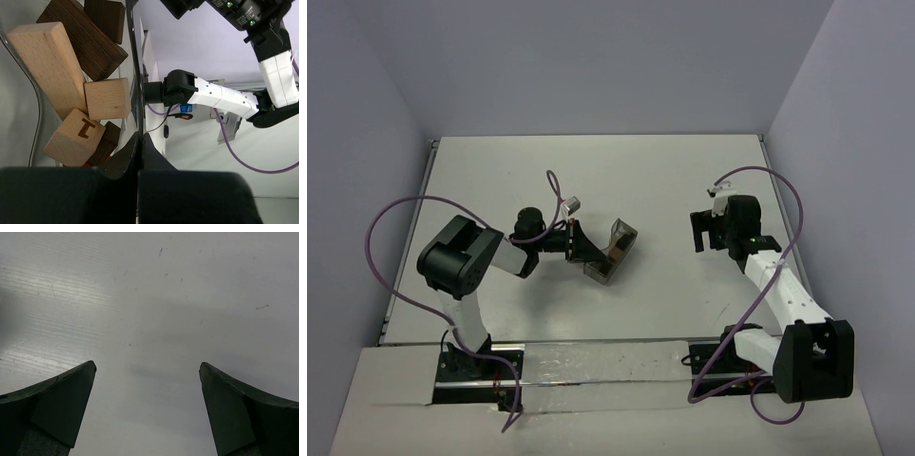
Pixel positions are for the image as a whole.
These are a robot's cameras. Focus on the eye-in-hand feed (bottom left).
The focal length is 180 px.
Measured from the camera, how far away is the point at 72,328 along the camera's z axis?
0.745ft

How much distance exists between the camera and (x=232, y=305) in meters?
0.234

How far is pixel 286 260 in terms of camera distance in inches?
9.17

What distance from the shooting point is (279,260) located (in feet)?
0.763

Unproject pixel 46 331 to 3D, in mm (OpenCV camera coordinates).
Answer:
(-132, -15, 226)

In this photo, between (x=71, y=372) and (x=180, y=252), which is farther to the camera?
(x=180, y=252)

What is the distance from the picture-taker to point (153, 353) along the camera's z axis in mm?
234

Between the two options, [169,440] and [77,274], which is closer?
[77,274]

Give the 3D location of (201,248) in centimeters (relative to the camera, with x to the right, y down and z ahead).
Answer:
(6.0, -11.7, 22.6)

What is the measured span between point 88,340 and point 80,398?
118 mm

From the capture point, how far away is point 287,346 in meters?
0.243

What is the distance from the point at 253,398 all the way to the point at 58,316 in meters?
0.224

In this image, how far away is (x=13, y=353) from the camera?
0.742ft

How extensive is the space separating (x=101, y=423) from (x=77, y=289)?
0.174 metres

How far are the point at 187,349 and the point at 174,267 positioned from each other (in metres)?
0.104

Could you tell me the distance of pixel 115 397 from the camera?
0.237m

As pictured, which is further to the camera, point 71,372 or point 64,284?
point 64,284
